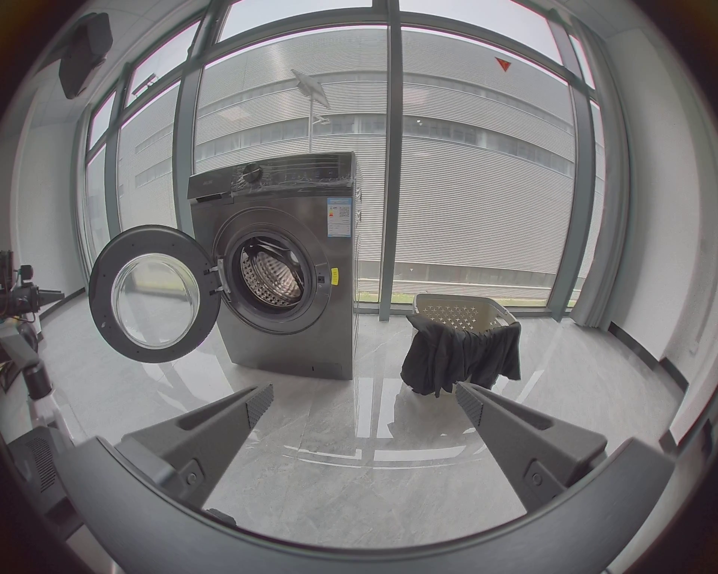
The estimated depth of the spot at pixel (x=201, y=243) from the camera is five hundred sixty-eight millimetres.
The estimated depth of the spot at pixel (x=344, y=438) from the camera is five hundred forty-six millimetres.
The estimated depth of the spot at pixel (x=322, y=123) from the camera is nine hundred sixteen millimetres.
The estimated depth of the spot at pixel (x=412, y=268) from the camera is one thousand two hundred thirty-eight millimetres.
The estimated depth of the spot at pixel (x=229, y=340) from the camera is seven hundred thirty-three millimetres.
The estimated depth of the spot at pixel (x=234, y=139) from the camera is nine hundred fifty-five millimetres.
The 3D distance between the spot at pixel (x=396, y=352) and the spot at pixel (x=234, y=139) comes to one thousand six hundred seventy-four millimetres.
